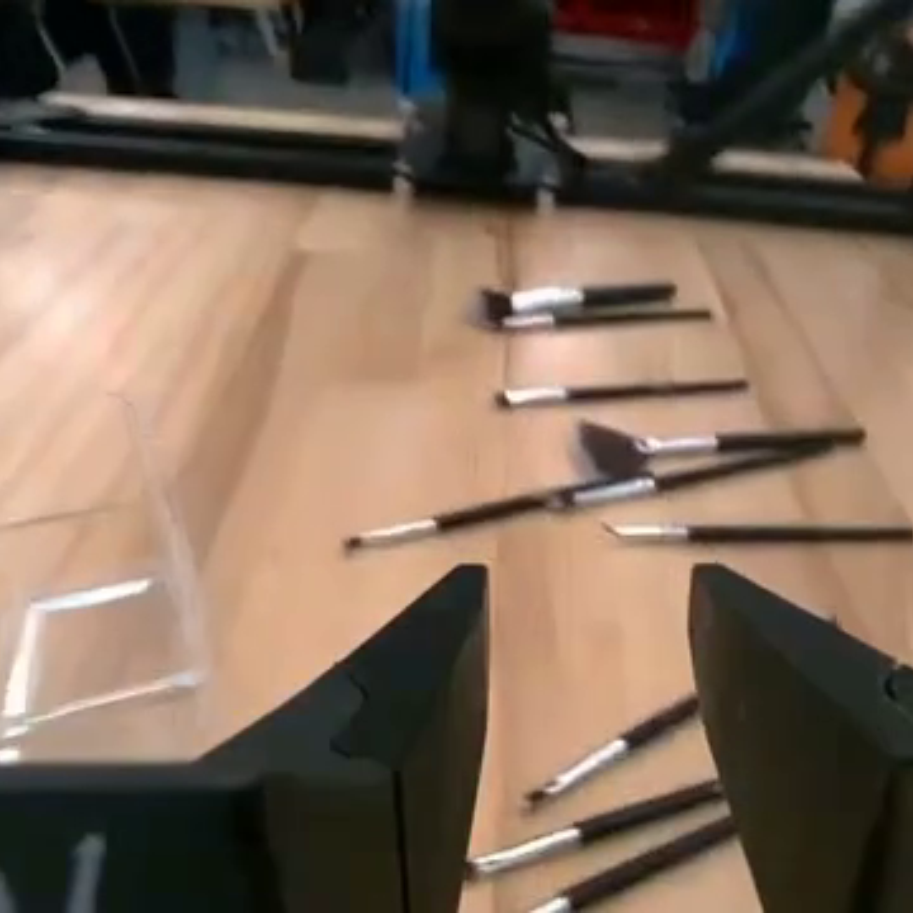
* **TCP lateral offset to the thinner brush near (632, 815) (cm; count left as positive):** -2.3
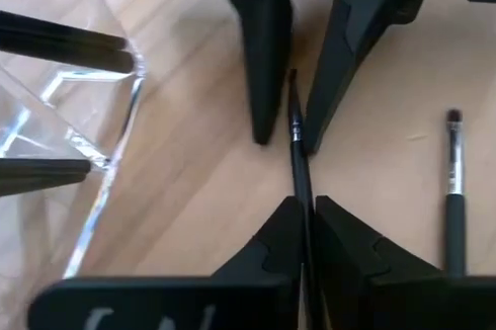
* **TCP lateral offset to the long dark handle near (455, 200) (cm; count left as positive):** -4.6
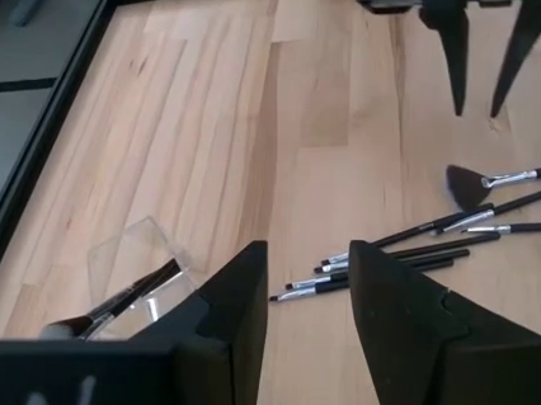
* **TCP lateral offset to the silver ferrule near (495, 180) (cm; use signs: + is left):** -16.8
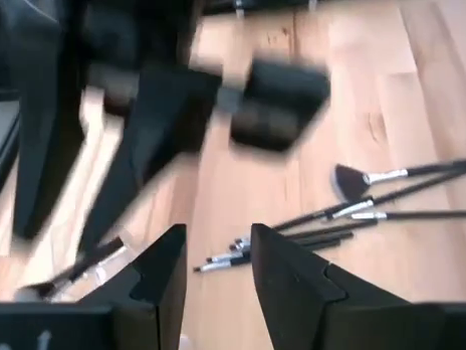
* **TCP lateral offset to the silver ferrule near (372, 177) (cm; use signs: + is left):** -17.3
